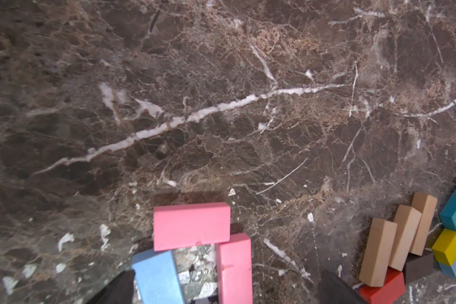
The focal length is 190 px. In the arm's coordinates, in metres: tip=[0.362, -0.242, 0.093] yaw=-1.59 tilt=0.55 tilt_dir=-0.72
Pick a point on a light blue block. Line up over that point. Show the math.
Light blue block: pixel (455, 212)
Where the gripper would land: (198, 236)
Offset right in the picture ≈ 0.362 m
Offset up in the picture ≈ -0.011 m (as if seen from straight overhead; perspective puts the point's pixel above the landing spot)
Picture right, in the arm's axes = (cos(yaw), sin(yaw)) = (cos(-1.59), sin(-1.59)) = (-0.019, -1.000)
Picture up, in the arm's axes = (-sin(yaw), cos(yaw)) = (1.000, -0.019)
Move = offset right * picture right + offset up * picture up = 0.362 * (-0.019, -1.000) + (-0.011) * (1.000, -0.019) = (-0.018, -0.362) m
Goal = tip + move = (0.362, -0.242) + (-0.018, -0.362) = (0.344, -0.604) m
Length of the move = sqrt((-0.018)^2 + (-0.362)^2) = 0.362 m
Lined up to begin with (within 0.02 m)? 0.362 >= 0.02, so no
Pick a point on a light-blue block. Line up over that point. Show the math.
Light-blue block: pixel (153, 265)
Where the gripper would land: (198, 236)
Offset right in the picture ≈ -0.034 m
Offset up in the picture ≈ -0.016 m
Picture right, in the arm's axes = (cos(yaw), sin(yaw)) = (cos(-1.59), sin(-1.59)) = (-0.019, -1.000)
Picture up, in the arm's axes = (-sin(yaw), cos(yaw)) = (1.000, -0.019)
Move = offset right * picture right + offset up * picture up = -0.034 * (-0.019, -1.000) + (-0.016) * (1.000, -0.019) = (-0.015, 0.034) m
Goal = tip + move = (0.362, -0.242) + (-0.015, 0.034) = (0.347, -0.208) m
Length of the move = sqrt((-0.015)^2 + 0.034^2) = 0.037 m
Lined up to begin with (within 0.02 m)? 0.037 >= 0.02, so no
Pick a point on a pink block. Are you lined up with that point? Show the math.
Pink block: pixel (188, 225)
Where the gripper would land: (198, 236)
Offset right in the picture ≈ -0.008 m
Offset up in the picture ≈ 0.010 m
Picture right, in the arm's axes = (cos(yaw), sin(yaw)) = (cos(-1.59), sin(-1.59)) = (-0.019, -1.000)
Picture up, in the arm's axes = (-sin(yaw), cos(yaw)) = (1.000, -0.019)
Move = offset right * picture right + offset up * picture up = -0.008 * (-0.019, -1.000) + 0.010 * (1.000, -0.019) = (0.010, 0.008) m
Goal = tip + move = (0.362, -0.242) + (0.010, 0.008) = (0.372, -0.234) m
Length of the move = sqrt(0.010^2 + 0.008^2) = 0.013 m
Lined up (within 0.02 m)? 0.013 < 0.02, so yes
